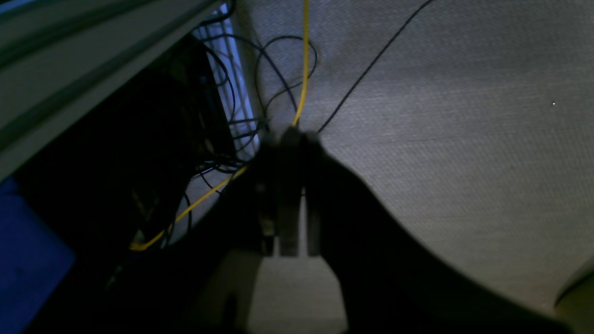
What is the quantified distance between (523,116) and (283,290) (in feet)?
2.686

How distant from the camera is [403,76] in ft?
2.025

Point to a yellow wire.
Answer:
(305,44)

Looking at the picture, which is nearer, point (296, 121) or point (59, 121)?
point (59, 121)

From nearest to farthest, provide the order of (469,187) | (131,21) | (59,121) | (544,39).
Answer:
(59,121) < (131,21) < (544,39) < (469,187)

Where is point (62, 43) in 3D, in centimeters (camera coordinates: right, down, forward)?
(-14.9, -7.9, 18.6)

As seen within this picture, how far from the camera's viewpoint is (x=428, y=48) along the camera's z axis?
0.586 meters

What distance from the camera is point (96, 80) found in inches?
8.03

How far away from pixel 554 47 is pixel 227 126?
700mm

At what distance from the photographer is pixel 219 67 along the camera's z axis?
0.595m

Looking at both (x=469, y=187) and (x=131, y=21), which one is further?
(x=469, y=187)

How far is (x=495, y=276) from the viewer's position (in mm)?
995

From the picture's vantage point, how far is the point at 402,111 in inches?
26.06

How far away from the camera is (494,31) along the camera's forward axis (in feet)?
1.856

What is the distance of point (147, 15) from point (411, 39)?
488mm

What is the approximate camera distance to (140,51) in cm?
25.4

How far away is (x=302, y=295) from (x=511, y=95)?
0.806m

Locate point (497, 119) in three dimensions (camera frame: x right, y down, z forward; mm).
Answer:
(459, -109, 669)
